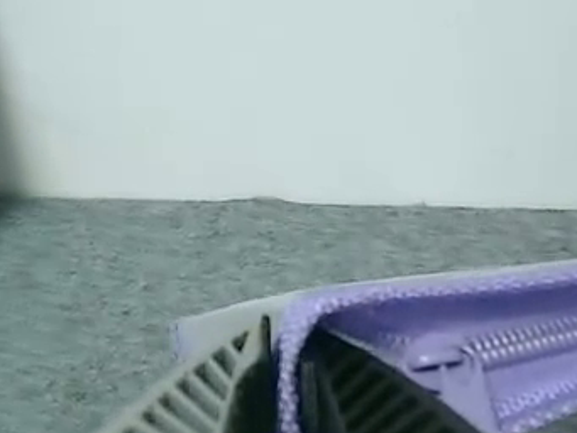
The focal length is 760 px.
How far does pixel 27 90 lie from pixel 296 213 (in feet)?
0.61

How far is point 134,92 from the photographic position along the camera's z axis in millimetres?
485

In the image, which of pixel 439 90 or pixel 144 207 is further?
pixel 144 207

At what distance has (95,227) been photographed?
0.50m

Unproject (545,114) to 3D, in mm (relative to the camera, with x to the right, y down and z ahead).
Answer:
(159, -63, 465)

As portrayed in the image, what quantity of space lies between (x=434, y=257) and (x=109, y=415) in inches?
8.06

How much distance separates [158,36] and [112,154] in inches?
3.52

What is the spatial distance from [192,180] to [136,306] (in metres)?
0.12

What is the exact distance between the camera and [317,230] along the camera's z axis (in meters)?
0.48

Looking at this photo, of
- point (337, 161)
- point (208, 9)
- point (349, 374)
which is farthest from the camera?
point (337, 161)

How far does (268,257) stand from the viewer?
0.46 m

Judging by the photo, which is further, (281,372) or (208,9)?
(208,9)

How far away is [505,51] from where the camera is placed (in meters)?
0.45

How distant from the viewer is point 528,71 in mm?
453

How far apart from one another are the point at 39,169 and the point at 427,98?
0.853 feet

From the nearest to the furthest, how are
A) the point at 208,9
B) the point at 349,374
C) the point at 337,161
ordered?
the point at 349,374 < the point at 208,9 < the point at 337,161

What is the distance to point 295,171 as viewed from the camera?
50.2cm

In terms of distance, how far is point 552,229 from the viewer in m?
0.47

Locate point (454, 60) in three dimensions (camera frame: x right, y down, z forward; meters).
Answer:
(0.100, -0.094, 0.453)

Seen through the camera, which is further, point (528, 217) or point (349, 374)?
point (528, 217)

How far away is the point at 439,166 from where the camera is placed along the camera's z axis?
49.0 cm

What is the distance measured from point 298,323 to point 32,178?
43.7 centimetres

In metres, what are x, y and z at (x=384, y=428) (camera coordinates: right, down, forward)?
(0.013, 0.028, 0.099)
